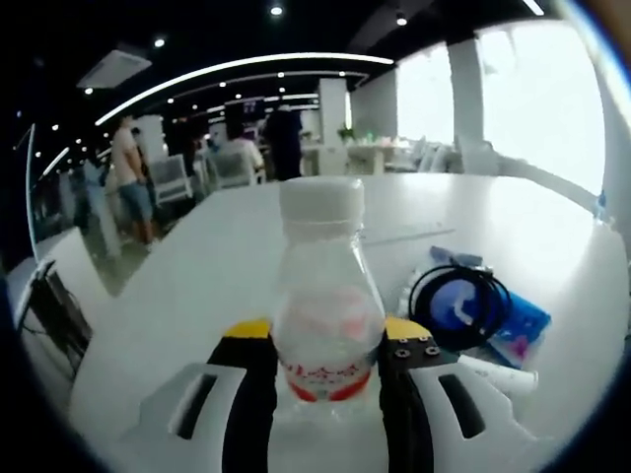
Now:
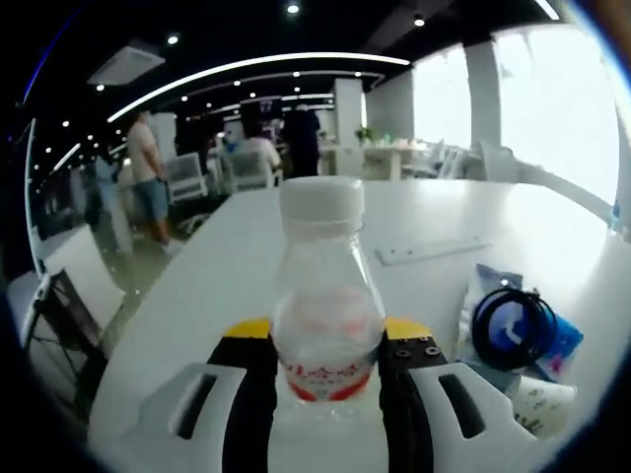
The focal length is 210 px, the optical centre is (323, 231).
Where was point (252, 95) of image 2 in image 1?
[238, 96]
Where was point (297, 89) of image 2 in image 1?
[282, 89]
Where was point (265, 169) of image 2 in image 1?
[248, 170]
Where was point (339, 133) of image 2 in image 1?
[324, 133]
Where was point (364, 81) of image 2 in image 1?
[348, 80]
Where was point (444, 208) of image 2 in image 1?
[411, 199]
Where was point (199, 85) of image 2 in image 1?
[186, 87]
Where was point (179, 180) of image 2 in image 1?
[165, 182]
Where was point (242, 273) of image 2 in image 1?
[210, 259]
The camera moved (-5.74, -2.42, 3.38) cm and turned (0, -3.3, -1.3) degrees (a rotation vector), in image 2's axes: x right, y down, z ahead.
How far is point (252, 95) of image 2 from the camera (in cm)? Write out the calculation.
In image 1: (238, 96)
Lens distortion: too large to triangulate
Depth: about 477.8 cm
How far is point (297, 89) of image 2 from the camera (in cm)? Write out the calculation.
In image 1: (282, 89)
Lens distortion: too large to triangulate
Depth: about 514.0 cm
